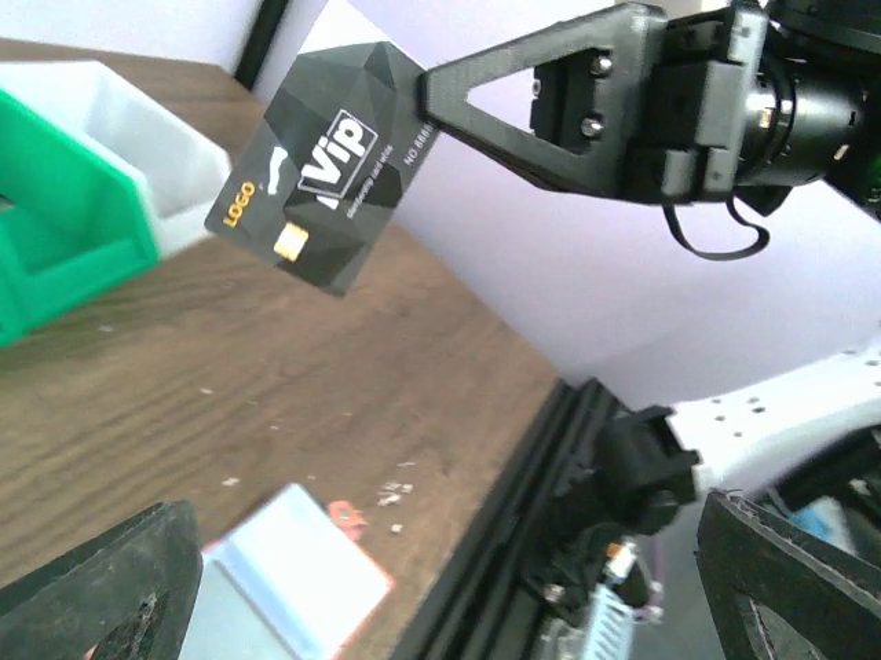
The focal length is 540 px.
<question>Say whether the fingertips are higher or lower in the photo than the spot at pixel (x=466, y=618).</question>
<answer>Higher</answer>
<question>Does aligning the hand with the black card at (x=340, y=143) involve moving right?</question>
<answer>Nope</answer>
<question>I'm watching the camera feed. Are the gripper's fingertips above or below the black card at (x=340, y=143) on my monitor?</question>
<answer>Below</answer>
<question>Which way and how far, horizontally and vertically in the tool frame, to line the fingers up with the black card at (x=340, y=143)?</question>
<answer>Left 36 mm, then up 54 mm</answer>
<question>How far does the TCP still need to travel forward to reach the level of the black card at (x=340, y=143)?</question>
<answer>118 mm</answer>
